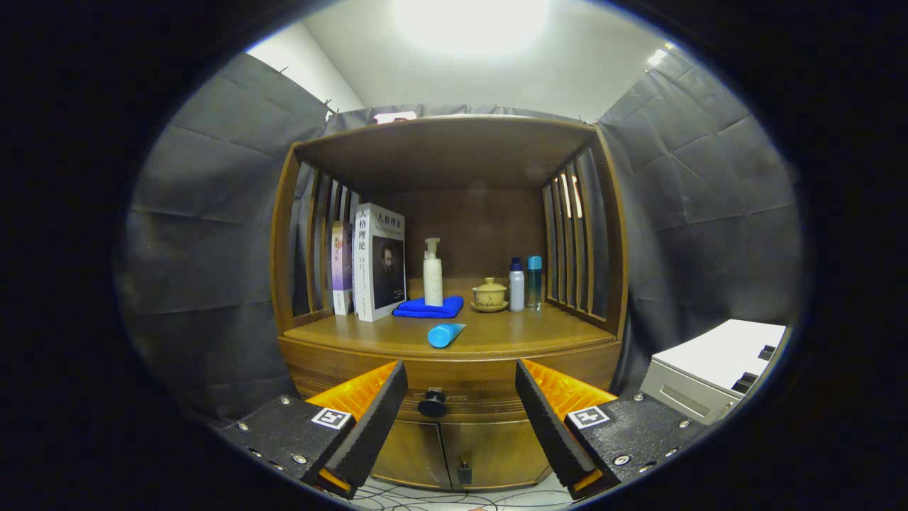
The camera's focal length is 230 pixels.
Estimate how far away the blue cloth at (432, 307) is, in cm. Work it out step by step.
Actual span ~ 15.6 cm
Opposite edges: (393, 310), (463, 306)
Span in the image = sqrt((463 - 393)**2 + (310 - 306)**2) = 70 px
Depth = focal length * actual span / span in the image = 230 * 15.6 / 70 = 51.3 cm
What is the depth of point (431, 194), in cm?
65.1
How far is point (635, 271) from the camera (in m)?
0.953
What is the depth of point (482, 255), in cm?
64.6
